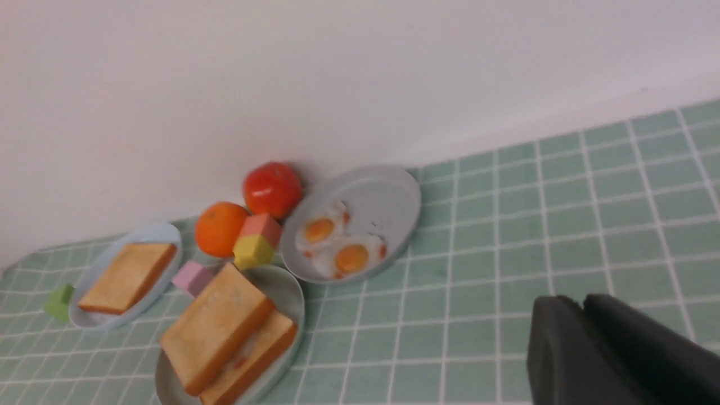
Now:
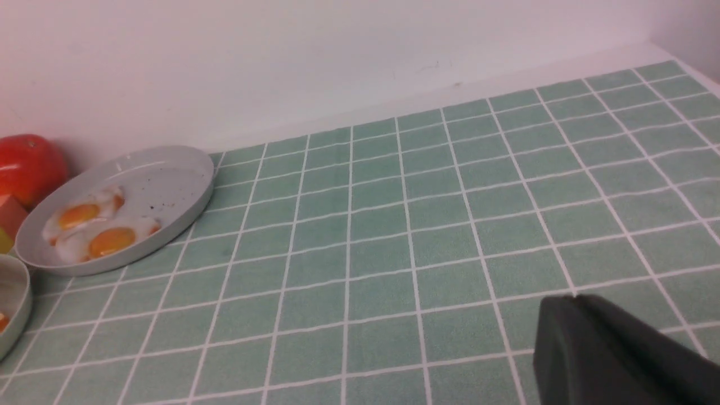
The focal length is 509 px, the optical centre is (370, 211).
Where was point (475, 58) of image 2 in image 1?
[667, 64]
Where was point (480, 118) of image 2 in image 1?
[671, 135]
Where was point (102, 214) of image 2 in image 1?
[336, 229]
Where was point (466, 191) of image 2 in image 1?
[661, 224]
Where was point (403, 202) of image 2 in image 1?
[597, 233]
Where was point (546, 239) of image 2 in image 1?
out of view
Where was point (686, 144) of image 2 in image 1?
out of view
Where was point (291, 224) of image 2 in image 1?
[494, 249]
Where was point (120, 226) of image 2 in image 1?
[354, 243]
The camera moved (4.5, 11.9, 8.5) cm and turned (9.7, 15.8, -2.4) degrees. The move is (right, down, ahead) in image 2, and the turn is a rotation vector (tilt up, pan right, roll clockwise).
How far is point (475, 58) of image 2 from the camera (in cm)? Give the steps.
In image 1: (667, 64)
Lens distortion: small
Without the rotation = (667, 64) rotated by (-9.7, -15.8, 2.4) degrees = (499, 173)
Shift in y = 173 - 58 = 115 px
Pixels from centre = 173 - 211 = -38 px
Depth = (focal length × move down - pixels from centre × move ahead) / shift = (509 × 11.9 - (-38) × 8.5) / 115 = (6057.1 - (-323)) / 115 = 6380.1 / 115 = 55.5 cm
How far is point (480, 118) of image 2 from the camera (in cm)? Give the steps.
In image 1: (671, 135)
Lens distortion: small
Without the rotation = (671, 135) rotated by (-9.7, -15.8, 2.4) degrees = (503, 234)
Shift in y = 234 - 118 = 116 px
Pixels from centre = 234 - 211 = 23 px
Depth = (focal length × move down - pixels from centre × move ahead) / shift = (509 × 11.9 - 23 × 8.5) / 116 = (6057.1 - 195.5) / 116 = 5861.6 / 116 = 50.5 cm
